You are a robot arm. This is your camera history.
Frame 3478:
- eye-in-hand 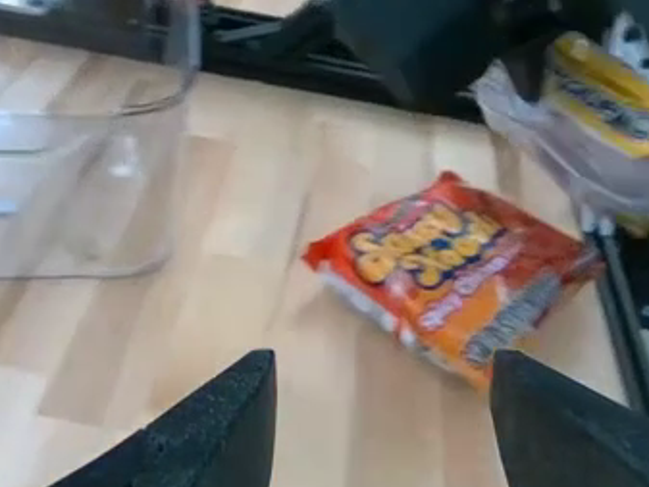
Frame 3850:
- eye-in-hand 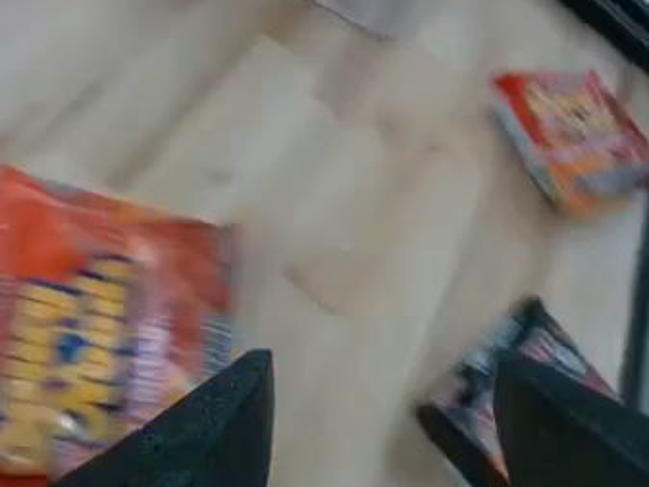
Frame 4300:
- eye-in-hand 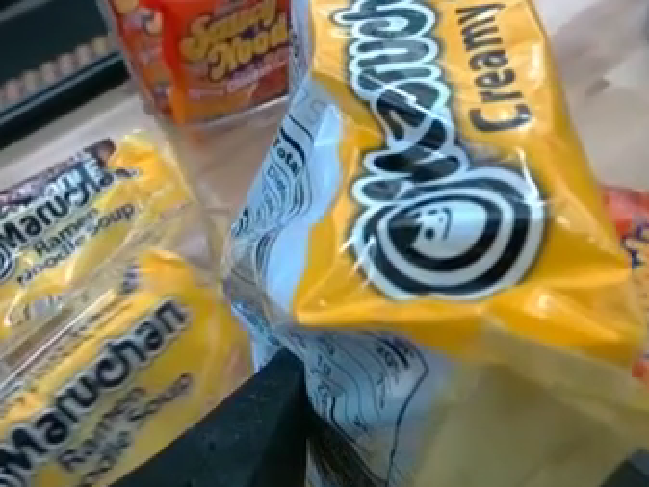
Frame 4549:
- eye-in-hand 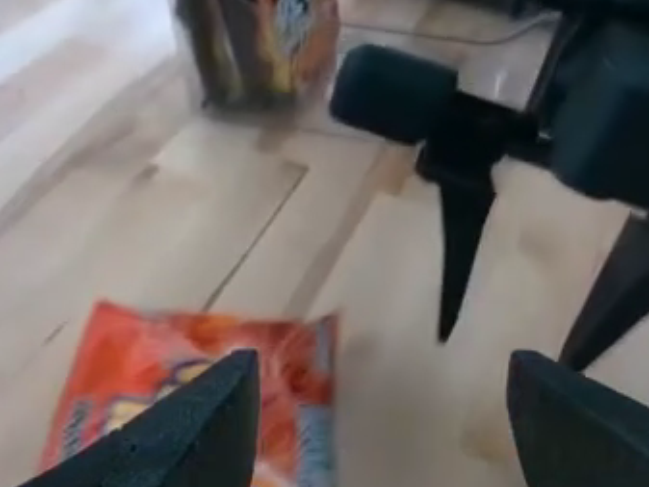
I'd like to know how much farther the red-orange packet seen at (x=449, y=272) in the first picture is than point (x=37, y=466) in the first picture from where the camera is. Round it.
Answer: about 6 cm
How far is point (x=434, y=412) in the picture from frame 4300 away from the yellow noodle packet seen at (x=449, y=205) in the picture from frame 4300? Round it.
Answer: about 2 cm
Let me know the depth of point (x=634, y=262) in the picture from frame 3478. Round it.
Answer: about 54 cm
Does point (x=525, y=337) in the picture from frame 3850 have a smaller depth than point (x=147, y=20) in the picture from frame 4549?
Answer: yes
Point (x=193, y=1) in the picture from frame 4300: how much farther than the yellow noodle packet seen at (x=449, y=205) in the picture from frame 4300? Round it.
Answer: about 29 cm
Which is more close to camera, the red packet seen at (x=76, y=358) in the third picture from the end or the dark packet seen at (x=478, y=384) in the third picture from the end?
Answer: the red packet
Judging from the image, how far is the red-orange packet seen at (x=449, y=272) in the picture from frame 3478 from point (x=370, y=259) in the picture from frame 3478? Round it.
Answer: about 4 cm
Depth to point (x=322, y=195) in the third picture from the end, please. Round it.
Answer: about 36 cm
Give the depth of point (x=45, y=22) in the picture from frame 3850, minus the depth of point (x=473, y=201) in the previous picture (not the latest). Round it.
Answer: 27 cm
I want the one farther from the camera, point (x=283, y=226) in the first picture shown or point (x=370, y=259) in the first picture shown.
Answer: point (x=283, y=226) in the first picture shown
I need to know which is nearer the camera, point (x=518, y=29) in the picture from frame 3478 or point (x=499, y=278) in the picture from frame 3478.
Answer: point (x=518, y=29) in the picture from frame 3478
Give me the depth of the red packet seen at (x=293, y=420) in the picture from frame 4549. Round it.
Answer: about 22 cm
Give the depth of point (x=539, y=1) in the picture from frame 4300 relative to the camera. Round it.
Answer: about 51 cm
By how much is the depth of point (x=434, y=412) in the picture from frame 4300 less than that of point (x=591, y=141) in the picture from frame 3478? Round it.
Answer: 21 cm
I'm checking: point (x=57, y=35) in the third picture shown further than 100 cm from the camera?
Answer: yes
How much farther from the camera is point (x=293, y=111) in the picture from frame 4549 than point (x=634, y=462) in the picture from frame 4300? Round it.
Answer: 36 cm
